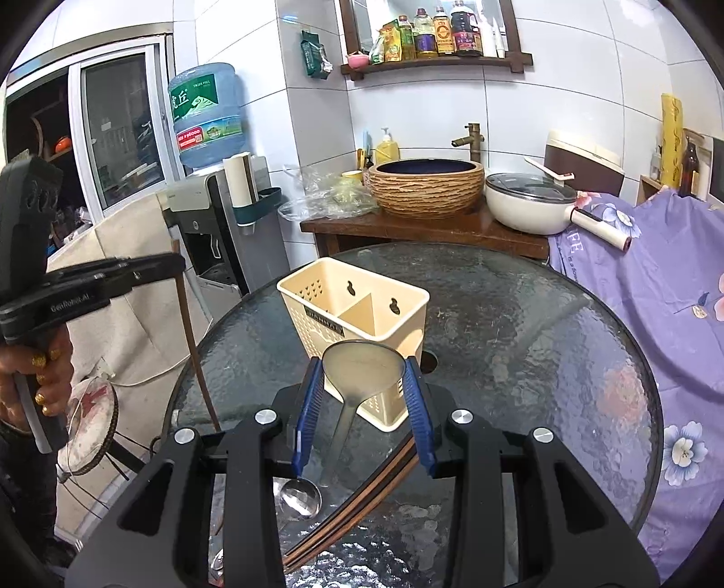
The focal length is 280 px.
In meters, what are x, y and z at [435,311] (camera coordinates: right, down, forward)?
(0.126, 0.033, 0.460)

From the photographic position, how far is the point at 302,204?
0.91 m

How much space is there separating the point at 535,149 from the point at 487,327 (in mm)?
874

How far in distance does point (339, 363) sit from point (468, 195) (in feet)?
2.55

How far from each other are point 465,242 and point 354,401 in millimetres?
673

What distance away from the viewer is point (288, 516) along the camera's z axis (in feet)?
0.69

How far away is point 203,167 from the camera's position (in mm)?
823

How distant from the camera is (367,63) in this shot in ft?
2.73

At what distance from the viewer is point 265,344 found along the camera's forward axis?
0.44 m

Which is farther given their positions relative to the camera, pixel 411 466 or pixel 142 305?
pixel 142 305

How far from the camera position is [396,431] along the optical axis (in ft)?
0.95

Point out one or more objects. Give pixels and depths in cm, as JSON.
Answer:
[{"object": "larger grey metal spoon", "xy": [362, 371], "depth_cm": 12.0}, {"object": "cream plastic utensil holder", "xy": [362, 312], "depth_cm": 28.6}, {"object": "small metal spoon", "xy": [300, 497], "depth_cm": 20.9}]

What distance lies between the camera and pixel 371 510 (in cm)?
21.2

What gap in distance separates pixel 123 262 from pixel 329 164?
102.3 cm

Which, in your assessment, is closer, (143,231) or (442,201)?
(442,201)

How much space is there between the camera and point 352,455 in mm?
269

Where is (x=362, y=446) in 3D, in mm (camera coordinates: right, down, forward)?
(1, 173, 277)

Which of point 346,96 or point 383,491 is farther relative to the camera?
point 346,96
